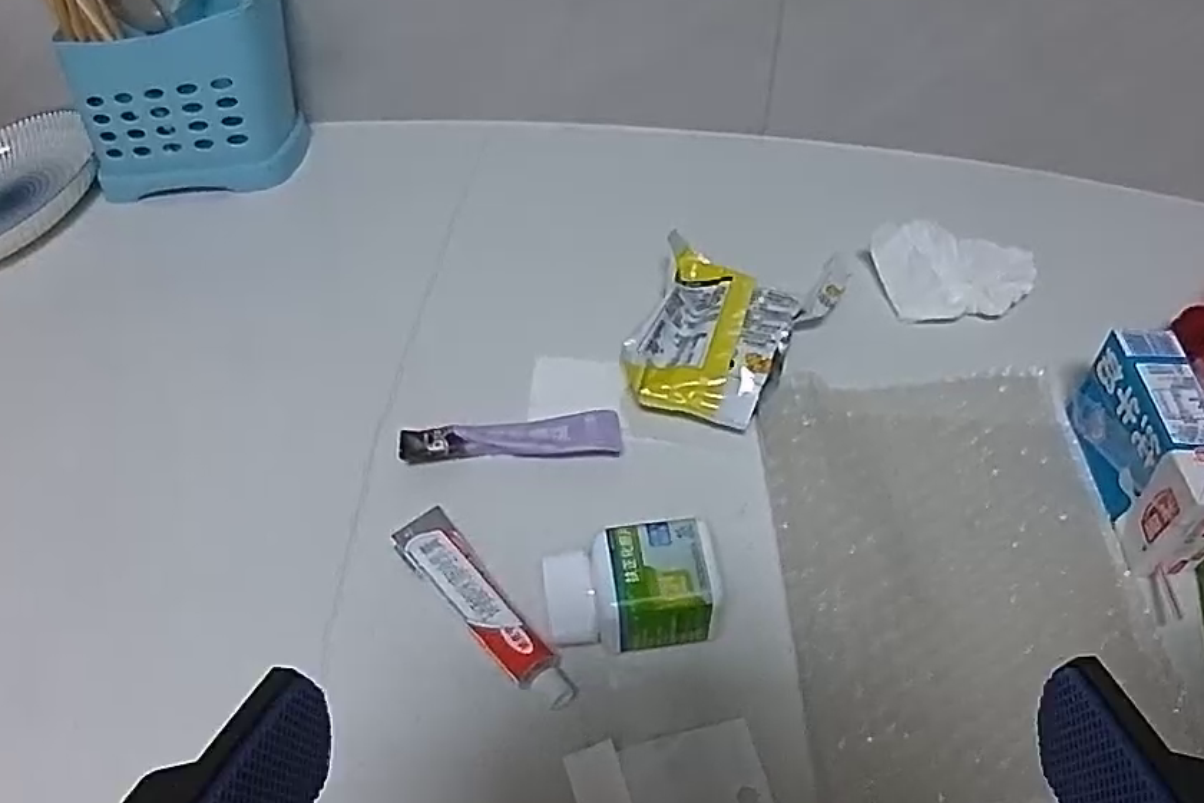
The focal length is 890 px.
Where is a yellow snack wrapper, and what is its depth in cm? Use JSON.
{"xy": [704, 344], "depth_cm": 43.6}
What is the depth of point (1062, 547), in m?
0.397
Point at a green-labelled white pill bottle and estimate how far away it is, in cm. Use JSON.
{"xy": [647, 588], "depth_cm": 32.7}
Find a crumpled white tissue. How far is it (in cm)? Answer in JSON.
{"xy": [948, 265], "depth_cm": 49.7}
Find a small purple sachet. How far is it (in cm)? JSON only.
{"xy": [518, 438], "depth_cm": 41.1}
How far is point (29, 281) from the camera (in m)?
0.471
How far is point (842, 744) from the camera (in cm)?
33.2
